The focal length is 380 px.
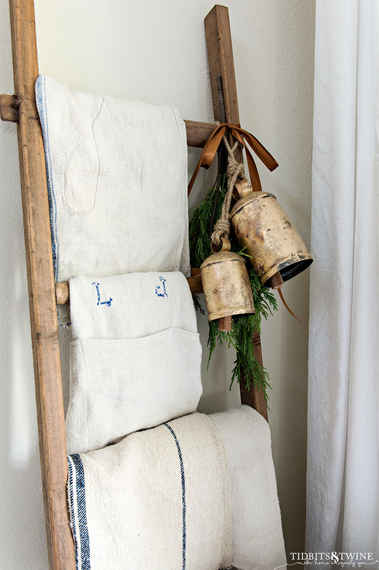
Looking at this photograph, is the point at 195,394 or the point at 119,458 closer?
the point at 119,458

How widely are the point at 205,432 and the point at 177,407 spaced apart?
58 millimetres

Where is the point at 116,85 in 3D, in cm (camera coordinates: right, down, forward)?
(-13, -35, 66)

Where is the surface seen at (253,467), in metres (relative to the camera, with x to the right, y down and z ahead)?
(0.11, 0.31, 0.63)

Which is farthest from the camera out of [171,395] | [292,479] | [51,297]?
[292,479]

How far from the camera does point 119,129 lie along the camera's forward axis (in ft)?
1.87

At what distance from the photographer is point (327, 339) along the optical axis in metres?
0.74

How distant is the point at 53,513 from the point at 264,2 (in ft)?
3.30

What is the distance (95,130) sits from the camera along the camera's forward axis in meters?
0.55

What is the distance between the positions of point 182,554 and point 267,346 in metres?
0.45

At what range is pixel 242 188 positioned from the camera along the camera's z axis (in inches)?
24.0

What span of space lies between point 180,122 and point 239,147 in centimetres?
12

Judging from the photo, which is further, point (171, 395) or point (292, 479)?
point (292, 479)

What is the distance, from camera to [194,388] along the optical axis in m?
0.63

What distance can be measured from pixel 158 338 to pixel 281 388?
0.44 m

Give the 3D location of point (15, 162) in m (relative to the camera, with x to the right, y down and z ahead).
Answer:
(-0.27, -0.19, 0.59)

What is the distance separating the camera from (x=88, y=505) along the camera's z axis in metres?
0.49

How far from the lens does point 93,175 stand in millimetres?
547

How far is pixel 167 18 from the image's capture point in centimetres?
70

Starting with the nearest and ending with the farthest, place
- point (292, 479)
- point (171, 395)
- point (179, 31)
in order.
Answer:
point (171, 395)
point (179, 31)
point (292, 479)

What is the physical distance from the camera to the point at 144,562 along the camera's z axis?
0.52 metres

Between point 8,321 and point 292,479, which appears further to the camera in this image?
point 292,479

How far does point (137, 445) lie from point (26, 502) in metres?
0.26
